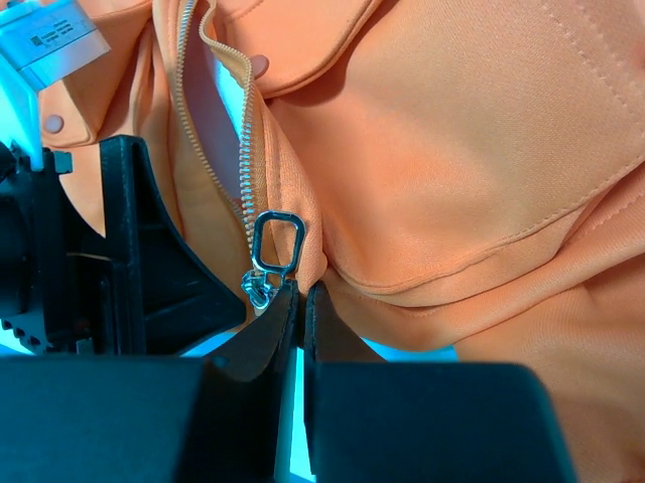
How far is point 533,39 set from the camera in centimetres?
12.6

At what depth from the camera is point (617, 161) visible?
4.72 inches

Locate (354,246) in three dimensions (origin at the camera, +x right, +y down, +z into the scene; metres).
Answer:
(0.013, -0.001, 0.168)

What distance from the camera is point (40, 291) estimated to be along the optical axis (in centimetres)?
15.3

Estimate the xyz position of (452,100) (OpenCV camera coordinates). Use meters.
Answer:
(0.049, -0.055, 0.147)

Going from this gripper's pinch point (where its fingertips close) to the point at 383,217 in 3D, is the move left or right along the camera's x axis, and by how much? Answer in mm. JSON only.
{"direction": "right", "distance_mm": 32}

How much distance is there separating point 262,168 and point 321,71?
6.1cm

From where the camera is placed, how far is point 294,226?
14.8 cm

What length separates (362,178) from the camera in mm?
177

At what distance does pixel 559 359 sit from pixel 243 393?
0.438ft

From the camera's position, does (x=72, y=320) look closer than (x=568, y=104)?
No

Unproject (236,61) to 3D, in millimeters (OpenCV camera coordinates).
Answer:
(-38, -82, 172)

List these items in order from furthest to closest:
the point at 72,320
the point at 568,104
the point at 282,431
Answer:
1. the point at 72,320
2. the point at 568,104
3. the point at 282,431

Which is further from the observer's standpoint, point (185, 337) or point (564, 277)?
point (185, 337)

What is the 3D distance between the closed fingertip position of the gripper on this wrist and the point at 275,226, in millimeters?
27

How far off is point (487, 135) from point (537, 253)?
4.6 centimetres

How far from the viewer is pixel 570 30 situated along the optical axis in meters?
0.120

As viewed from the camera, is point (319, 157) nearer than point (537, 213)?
No

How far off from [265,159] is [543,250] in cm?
10.9

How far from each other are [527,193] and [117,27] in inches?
9.25

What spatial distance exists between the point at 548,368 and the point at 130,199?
6.82 inches

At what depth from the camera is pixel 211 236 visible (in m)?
0.226

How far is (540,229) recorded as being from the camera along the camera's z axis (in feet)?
0.446

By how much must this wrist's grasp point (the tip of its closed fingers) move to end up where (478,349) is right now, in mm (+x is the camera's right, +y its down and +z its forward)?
(67, 23, 4)

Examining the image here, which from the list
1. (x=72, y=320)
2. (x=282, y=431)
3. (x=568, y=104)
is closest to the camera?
(x=282, y=431)

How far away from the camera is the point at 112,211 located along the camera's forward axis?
16.1 cm

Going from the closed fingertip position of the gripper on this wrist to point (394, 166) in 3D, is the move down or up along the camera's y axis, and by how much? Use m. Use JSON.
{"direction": "up", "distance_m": 0.051}
